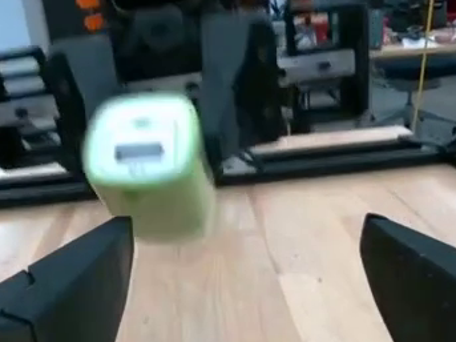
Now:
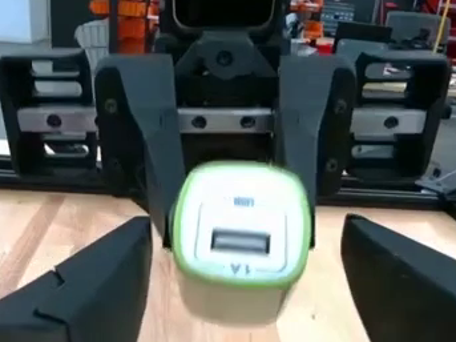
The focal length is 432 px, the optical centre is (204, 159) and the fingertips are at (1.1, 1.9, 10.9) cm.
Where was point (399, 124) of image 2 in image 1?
[331, 67]
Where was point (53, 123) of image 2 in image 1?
[21, 114]
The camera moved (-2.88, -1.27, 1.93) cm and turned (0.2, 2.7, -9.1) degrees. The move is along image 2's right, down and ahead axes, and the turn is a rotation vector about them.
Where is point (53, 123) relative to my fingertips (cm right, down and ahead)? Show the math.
Same point in image 1: (21, 114)
Lens distortion: small
Without the rotation = (21, 114) rotated by (-0.2, -2.7, 9.1) degrees = (6, 84)
Disparity in x = 6 - 53 = -47 px
Pixels from centre = 6 - 204 = -198 px
Depth = (focal length * move right - pixels from centre * move ahead) / disparity = (432 * (-2.88) - (-198) * 1.93) / (-47) = (-1244.16 - (-382.14)) / (-47) = -862.02 / (-47) = 18.3 cm
Right of the camera = (x - centre x) * depth / focal length = (53 - 204) * 18.3 / 432 = -6.4 cm
Down from the camera = (y - centre y) * depth / focal length = (123 - 159) * 18.3 / 432 = -1.5 cm
From the fingertips = (right, down, depth) - fingertips = (-6.4, -1.5, 18.3) - (1.1, 1.9, 10.9) = (-7.5, -3.4, 7.4) cm
Would the fingertips close on that exact spot? no
